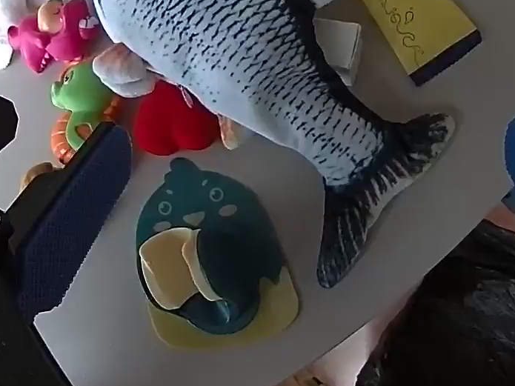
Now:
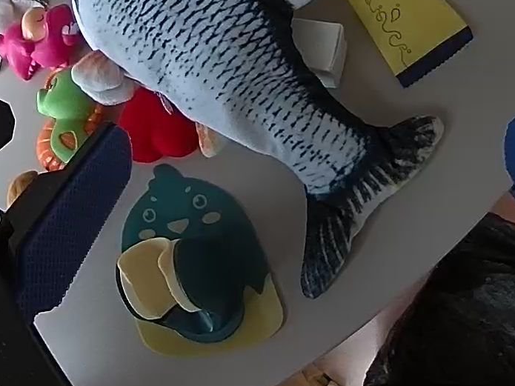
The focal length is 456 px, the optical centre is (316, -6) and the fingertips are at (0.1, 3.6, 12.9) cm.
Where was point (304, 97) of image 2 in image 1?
[326, 92]
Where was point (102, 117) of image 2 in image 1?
[117, 111]
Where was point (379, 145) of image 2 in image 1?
[396, 140]
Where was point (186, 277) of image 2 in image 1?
[208, 267]
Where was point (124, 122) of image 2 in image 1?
[141, 116]
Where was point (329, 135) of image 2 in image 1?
[349, 129]
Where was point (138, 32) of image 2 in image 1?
[165, 25]
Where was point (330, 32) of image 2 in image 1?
[349, 31]
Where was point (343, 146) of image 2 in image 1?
[362, 139]
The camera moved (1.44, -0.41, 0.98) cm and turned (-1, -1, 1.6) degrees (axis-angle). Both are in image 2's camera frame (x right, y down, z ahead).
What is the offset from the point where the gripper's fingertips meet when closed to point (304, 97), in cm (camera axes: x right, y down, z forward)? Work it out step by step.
Same point in image 1: (326, 92)
Lens distortion: small
Without the rotation = (326, 92) rotated by (1, 1, -1.6) degrees = (337, 83)
Shift in x = 337 − 304 = 33 px
Pixels from centre = 337 − 316 = 21 px
Depth = (focal length × move right − pixels from centre × move ahead) / shift = (456 × 1.44 − 21 × 0.98) / 33 = (656.64 − 20.58) / 33 = 636.06 / 33 = 19.3 cm
Right of the camera = (x − centre x) × depth / focal length = (304 − 316) × 19.3 / 456 = -0.5 cm
Down from the camera = (y − centre y) × depth / focal length = (97 − (-6)) × 19.3 / 456 = 4.4 cm
Offset = (right, down, depth) − fingertips = (-0.5, 4.4, 19.3) − (0.1, 3.6, 12.9) = (-0.6, 0.8, 6.4) cm
Between the fingers? no
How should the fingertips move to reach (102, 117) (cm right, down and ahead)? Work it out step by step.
Same point in image 1: (117, 111)
Lens distortion: too large to triangulate
Estimated depth ≈ 24.0 cm
Right of the camera ≈ -12.6 cm
Down from the camera ≈ 7.3 cm
Offset = (right, down, depth) − fingertips = (-12.6, 7.3, 24.0) − (0.1, 3.6, 12.9) = (-12.7, 3.7, 11.1) cm
Between the fingers? no
